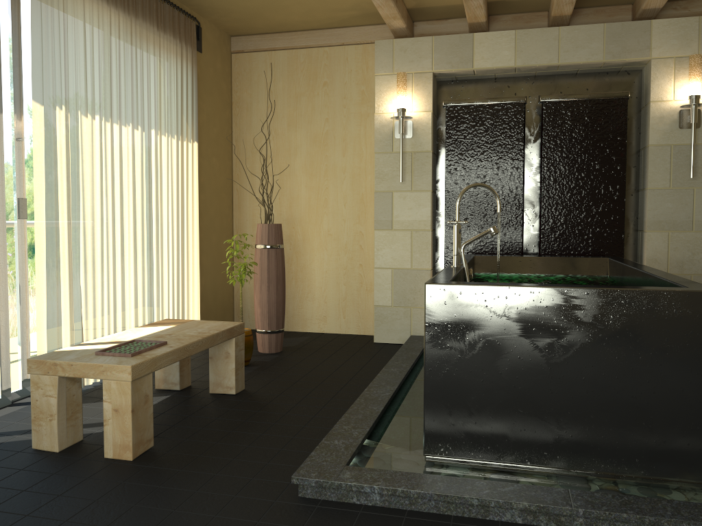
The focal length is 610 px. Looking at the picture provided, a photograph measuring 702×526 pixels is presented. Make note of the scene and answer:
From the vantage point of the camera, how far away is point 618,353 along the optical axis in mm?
2258

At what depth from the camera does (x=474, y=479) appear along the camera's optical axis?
2.16 metres

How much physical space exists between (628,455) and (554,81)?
3335mm

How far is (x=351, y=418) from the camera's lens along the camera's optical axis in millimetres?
2830

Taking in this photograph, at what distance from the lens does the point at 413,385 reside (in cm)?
364

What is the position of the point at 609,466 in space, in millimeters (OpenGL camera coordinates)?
(973, -799, -2285)

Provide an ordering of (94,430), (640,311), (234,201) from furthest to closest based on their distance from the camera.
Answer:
(234,201) > (94,430) > (640,311)

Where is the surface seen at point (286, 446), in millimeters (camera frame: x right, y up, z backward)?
(-287, -854, -2693)

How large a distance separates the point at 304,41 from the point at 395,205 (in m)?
1.72

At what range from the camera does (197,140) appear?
190 inches

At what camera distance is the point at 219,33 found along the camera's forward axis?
527cm

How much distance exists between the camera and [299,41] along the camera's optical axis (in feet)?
17.4

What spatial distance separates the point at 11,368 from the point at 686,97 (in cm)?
468

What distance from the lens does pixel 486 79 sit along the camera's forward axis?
16.1ft

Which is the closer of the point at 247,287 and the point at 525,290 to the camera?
the point at 525,290

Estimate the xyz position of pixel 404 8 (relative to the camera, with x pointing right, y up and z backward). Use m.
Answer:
(0.40, 1.87, -4.63)

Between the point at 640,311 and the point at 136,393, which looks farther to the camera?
the point at 136,393

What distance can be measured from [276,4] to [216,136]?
4.00 feet

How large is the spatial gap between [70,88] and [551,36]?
3.31m

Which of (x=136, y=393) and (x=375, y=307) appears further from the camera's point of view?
(x=375, y=307)

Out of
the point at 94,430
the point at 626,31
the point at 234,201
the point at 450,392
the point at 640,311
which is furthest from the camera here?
the point at 234,201

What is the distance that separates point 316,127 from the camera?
5.32 metres

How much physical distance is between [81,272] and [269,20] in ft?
8.84
